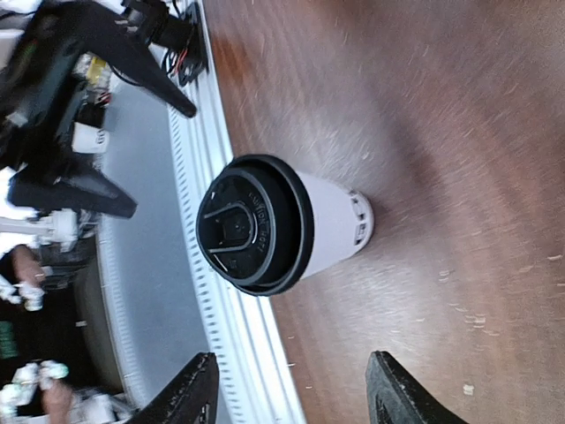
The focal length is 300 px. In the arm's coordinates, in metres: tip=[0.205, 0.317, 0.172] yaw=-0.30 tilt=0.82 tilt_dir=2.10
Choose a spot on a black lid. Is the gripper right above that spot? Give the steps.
Black lid: at (256, 218)
Going straight down, the gripper lands at: (420, 290)
Offset right in the image ≈ -0.056 m
Offset up in the image ≈ 0.057 m
Image right, in the arm's axes = (cos(yaw), sin(yaw)) = (cos(-0.30), sin(-0.30)) = (0.955, -0.296)
Image up, in the arm's axes = (-sin(yaw), cos(yaw)) = (0.296, 0.955)
Move = offset right × image right + offset up × image up = -0.056 × (0.955, -0.296) + 0.057 × (0.296, 0.955) = (-0.037, 0.071) m
New position = tip + move = (0.205, 0.317) + (-0.037, 0.071) = (0.168, 0.388) m
Length of the move = √((-0.037)² + 0.071²) = 0.080 m
Lined up (within 0.02 m)? 0.080 ≥ 0.02, so no
